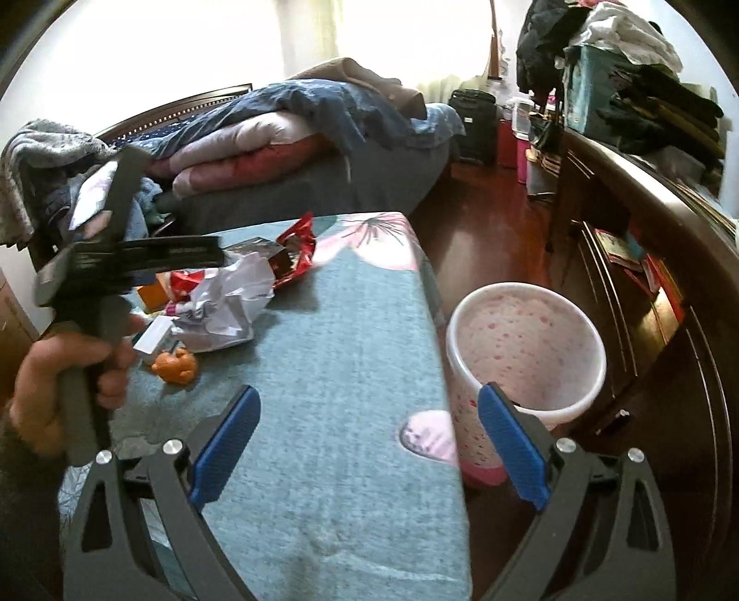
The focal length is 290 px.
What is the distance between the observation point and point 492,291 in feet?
1.266

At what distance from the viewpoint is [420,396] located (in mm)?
183

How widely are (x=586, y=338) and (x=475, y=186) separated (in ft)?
6.406

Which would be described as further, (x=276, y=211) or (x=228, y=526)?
(x=276, y=211)

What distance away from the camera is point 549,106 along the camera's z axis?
1.140 metres

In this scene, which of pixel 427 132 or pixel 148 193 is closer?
pixel 148 193

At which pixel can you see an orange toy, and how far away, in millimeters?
(176, 365), 191 millimeters

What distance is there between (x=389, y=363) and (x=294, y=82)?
0.635m

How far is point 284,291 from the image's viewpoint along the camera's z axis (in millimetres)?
282

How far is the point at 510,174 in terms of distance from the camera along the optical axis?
7.172ft

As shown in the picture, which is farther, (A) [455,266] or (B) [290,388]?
(A) [455,266]

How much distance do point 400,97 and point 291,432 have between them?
1003mm

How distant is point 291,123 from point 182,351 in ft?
1.660

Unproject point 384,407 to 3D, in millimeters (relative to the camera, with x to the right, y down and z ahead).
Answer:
(9, 66, 179)

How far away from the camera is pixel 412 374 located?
0.645ft

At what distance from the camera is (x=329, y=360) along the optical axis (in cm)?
21.2

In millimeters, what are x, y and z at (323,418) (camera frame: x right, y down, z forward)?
(-31, 74, 176)

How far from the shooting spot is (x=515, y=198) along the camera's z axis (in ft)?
5.772
